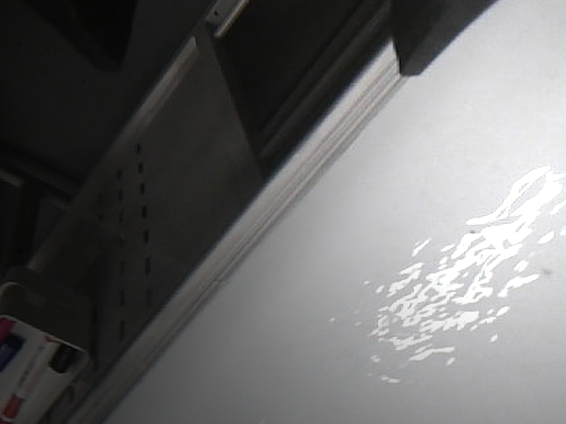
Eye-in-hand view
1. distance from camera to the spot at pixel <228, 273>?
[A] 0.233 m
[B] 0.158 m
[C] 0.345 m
C
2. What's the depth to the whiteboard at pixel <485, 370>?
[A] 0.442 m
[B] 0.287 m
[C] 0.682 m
B
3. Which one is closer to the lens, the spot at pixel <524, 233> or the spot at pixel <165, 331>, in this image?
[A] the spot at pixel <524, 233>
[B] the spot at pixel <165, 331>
A
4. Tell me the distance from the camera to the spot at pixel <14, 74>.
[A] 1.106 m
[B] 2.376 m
A
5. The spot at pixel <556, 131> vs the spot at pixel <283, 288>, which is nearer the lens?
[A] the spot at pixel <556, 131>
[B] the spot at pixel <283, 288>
A
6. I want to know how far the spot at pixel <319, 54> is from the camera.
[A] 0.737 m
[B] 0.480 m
B
